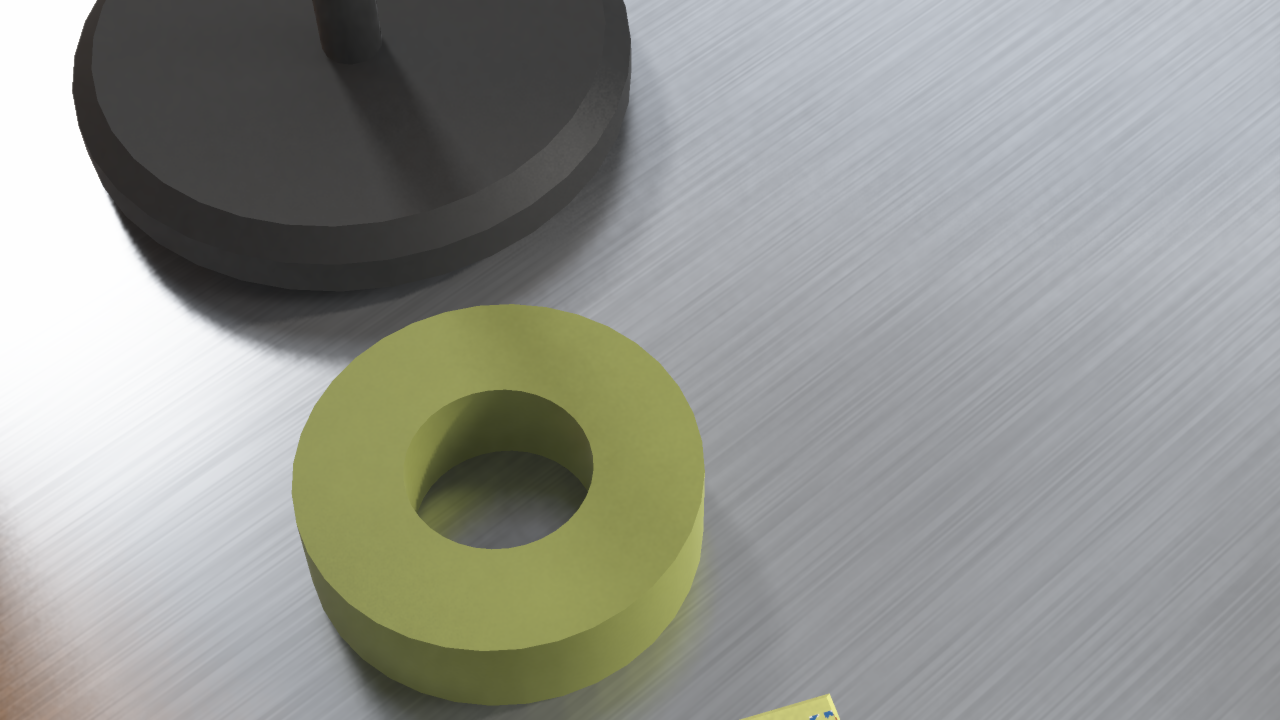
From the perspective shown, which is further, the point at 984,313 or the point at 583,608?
the point at 984,313

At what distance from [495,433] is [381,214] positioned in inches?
1.89

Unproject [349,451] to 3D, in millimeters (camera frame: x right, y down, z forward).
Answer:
(-49, 15, 346)

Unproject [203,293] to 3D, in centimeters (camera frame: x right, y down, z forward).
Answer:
(-8.3, -1.3, 39.1)

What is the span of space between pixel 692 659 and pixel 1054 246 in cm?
11.4

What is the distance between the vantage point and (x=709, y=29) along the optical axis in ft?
1.41

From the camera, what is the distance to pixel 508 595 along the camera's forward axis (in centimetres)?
32.9

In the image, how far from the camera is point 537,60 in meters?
0.40

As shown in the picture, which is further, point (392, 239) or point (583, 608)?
point (392, 239)

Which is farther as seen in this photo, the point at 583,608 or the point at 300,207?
the point at 300,207

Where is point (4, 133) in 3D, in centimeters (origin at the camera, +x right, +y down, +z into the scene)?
(-12.9, -4.6, 41.6)

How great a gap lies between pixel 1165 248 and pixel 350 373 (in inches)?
6.24

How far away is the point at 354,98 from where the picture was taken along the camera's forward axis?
396mm

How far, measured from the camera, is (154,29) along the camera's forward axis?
408mm

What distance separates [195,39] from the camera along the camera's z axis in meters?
0.41

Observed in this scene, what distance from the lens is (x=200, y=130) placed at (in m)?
0.39

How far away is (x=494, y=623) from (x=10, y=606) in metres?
0.09

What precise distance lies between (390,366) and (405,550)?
38 millimetres

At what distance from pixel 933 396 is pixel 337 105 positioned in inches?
4.99

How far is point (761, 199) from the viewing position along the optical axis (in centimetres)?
40.3

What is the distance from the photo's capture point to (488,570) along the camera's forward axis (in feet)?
1.09
